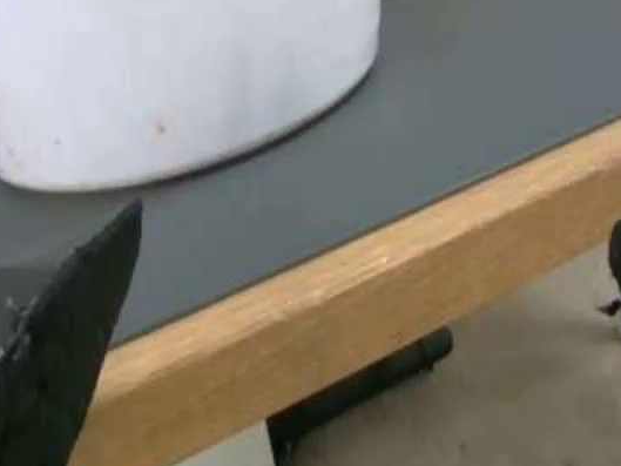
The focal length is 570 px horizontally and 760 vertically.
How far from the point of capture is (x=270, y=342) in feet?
0.492

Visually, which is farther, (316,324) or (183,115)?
(183,115)

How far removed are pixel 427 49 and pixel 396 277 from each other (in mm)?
148

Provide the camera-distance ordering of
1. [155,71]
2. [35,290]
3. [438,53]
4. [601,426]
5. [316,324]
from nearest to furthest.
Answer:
1. [35,290]
2. [316,324]
3. [155,71]
4. [438,53]
5. [601,426]

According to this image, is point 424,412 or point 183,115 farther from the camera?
point 424,412

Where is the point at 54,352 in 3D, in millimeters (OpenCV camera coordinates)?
(-40, 14, 90)

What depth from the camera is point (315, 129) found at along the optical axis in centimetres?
22.7

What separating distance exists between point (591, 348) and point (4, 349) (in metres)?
1.336

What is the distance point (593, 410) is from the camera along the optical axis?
3.618 ft

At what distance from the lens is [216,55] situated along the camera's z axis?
19.1cm

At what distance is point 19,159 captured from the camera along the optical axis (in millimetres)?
217

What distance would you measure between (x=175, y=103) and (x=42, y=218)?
6.0 cm

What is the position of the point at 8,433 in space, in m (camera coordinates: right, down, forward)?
(-0.041, 0.020, 0.078)

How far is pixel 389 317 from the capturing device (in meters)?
0.162

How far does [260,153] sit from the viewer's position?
0.721ft

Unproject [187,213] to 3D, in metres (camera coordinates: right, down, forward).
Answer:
(-0.041, -0.005, 0.194)

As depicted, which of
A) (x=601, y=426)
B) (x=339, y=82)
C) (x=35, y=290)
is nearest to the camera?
(x=35, y=290)

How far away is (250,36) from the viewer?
0.636 ft

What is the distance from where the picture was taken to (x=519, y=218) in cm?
17.0

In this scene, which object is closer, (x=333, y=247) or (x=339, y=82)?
(x=333, y=247)

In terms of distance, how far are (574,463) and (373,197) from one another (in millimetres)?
1023

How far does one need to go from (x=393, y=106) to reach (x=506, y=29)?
0.088m
